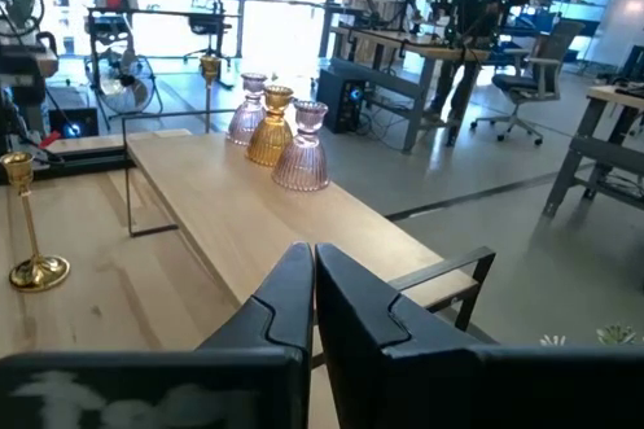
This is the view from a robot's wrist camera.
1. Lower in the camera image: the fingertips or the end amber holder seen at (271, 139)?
The fingertips are lower in the camera image.
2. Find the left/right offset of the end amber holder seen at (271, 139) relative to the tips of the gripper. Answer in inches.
Something like 0.9in left.
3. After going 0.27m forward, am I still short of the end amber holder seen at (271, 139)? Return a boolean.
true
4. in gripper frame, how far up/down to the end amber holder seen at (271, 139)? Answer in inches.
Go 2.7in down.
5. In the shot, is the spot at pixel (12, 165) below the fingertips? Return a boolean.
False.
